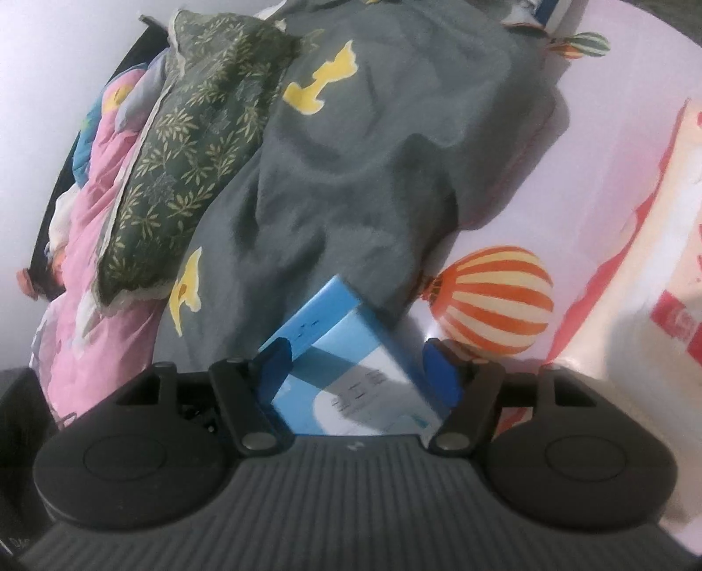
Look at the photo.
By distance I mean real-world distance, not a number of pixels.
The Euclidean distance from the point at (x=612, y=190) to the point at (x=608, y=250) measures 3cm.
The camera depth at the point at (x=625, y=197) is 12cm.
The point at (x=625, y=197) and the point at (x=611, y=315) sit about 8cm from each other.
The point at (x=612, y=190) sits 12cm from the camera.
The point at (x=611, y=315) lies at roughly 9cm from the camera.
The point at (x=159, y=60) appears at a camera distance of 47cm.
